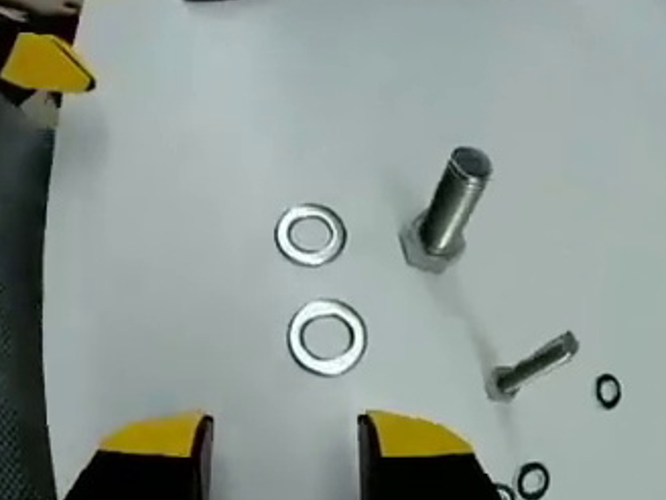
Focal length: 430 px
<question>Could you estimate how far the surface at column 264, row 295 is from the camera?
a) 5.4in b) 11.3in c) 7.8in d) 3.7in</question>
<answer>c</answer>
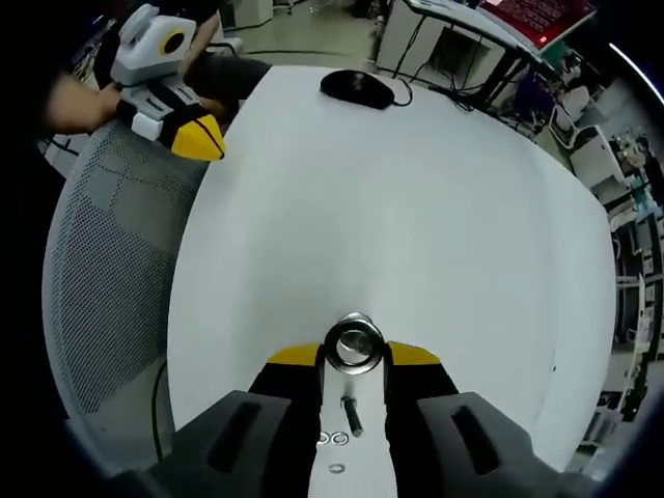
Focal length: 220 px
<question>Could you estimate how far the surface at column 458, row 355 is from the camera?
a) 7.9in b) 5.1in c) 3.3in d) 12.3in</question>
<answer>a</answer>
